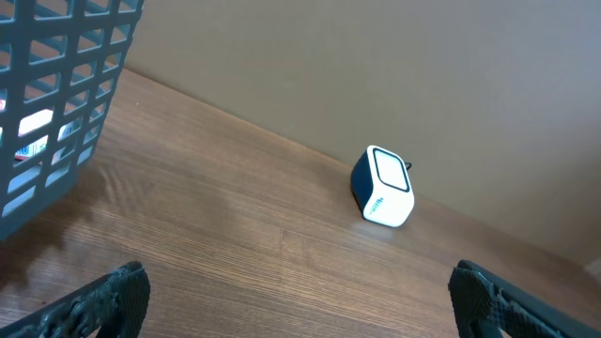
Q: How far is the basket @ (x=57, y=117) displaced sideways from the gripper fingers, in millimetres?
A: Left 171 millimetres
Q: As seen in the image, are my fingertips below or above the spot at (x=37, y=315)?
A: Above
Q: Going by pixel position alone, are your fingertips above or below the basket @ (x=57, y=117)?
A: Below
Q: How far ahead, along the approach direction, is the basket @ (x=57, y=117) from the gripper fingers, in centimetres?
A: About 13.4 centimetres
